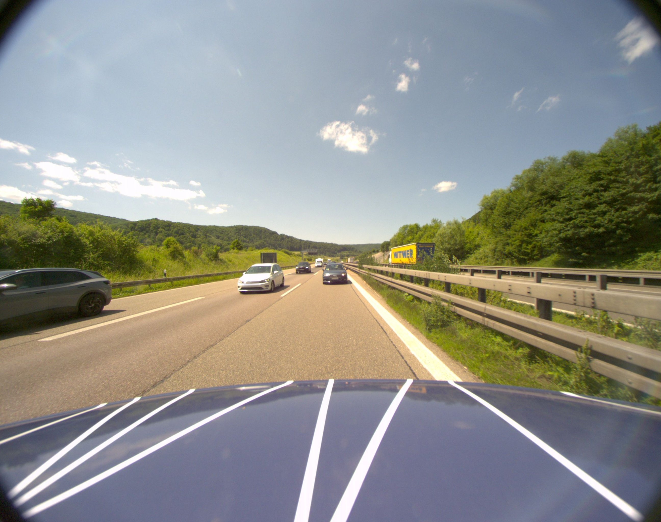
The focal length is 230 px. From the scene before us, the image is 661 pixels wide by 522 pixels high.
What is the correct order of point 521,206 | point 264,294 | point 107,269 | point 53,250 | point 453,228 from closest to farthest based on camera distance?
point 264,294
point 53,250
point 107,269
point 521,206
point 453,228

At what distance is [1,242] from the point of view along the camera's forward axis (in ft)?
39.3

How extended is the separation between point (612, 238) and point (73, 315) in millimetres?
34261

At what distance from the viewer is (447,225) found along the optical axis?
47476mm

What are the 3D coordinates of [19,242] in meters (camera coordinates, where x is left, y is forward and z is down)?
(17.51, 13.00, -1.16)

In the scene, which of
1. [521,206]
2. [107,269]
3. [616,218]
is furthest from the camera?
[521,206]

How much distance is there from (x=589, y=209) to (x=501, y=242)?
42.6ft

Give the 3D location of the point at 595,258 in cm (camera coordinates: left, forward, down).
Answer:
(-2452, 2159, -52)

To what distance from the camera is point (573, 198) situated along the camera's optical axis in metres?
22.4

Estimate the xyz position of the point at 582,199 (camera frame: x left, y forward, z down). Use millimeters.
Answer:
(-23317, 21573, -5927)

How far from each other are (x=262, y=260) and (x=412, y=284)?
46158 millimetres

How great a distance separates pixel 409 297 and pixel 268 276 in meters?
7.88

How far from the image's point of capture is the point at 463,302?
19.1ft

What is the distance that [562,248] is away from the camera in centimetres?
2329

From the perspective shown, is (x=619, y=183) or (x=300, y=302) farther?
(x=619, y=183)

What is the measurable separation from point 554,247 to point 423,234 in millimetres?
50718

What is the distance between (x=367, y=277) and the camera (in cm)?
1446

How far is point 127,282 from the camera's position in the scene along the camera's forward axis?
14872mm

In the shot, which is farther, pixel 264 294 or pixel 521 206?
pixel 521 206

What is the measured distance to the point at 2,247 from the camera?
12.2 m

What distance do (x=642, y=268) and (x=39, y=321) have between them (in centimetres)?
3392

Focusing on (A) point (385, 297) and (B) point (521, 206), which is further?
(B) point (521, 206)

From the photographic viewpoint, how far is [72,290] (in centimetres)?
702
